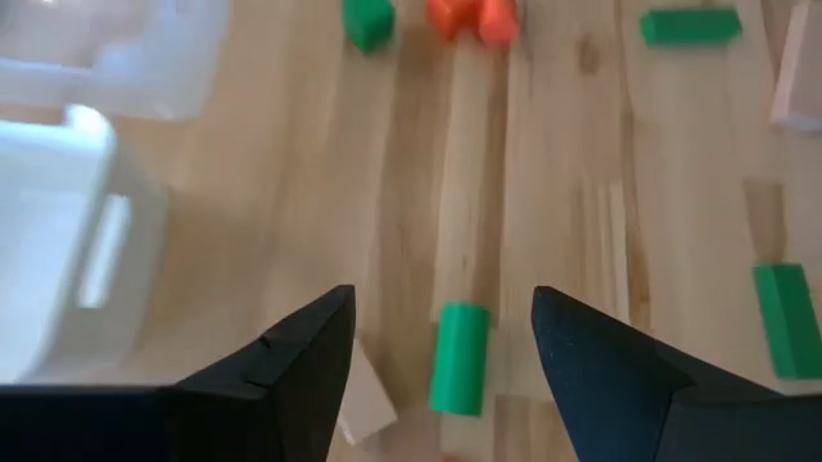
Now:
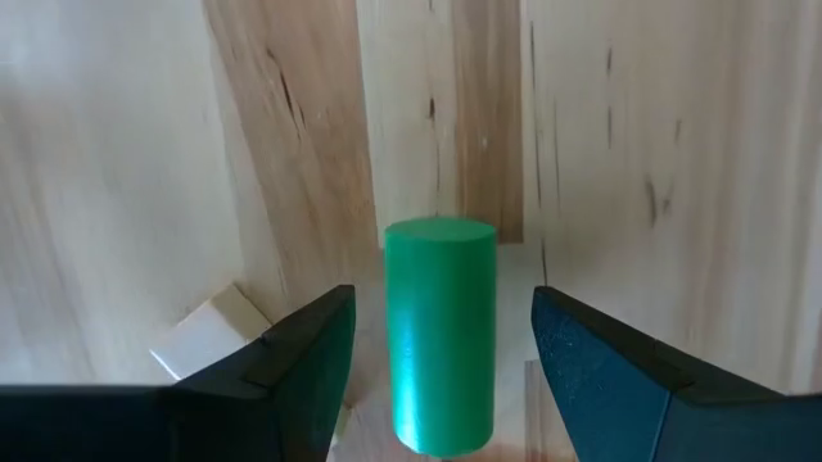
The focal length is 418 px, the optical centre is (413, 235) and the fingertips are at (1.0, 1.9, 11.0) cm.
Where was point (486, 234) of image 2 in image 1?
[485, 309]
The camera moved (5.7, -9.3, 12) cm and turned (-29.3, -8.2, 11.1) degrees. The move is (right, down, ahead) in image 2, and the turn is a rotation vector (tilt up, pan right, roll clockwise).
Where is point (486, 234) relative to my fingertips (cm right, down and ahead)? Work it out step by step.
Same point in image 1: (485, 309)
Lens distortion: small
Without the rotation = (485, 309) rotated by (29.3, 8.2, -11.1) degrees = (547, 65)
Parallax in y = 65 − 234 = -169 px
Pixels from centre = 65 − 235 = -170 px
Depth = (focal length × move down − pixels from centre × move ahead) / parallax = (418 × (-9.3) − (-170) × 12) / (-169) = (-3887.4 − (-2040)) / (-169) = -1847.4 / (-169) = 10.9 cm
Right of the camera = (x − centre x) × depth / focal length = (486 − 413) × 10.9 / 418 = 1.9 cm
Down from the camera = (y − centre y) × depth / focal length = (234 − 235) × 10.9 / 418 = 0.0 cm
Offset = (right, down, depth) − fingertips = (1.9, 0.0, 10.9) − (1.0, 1.9, 11.0) = (0.9, -1.9, -0.1) cm
Would the fingertips close on that exact spot? no
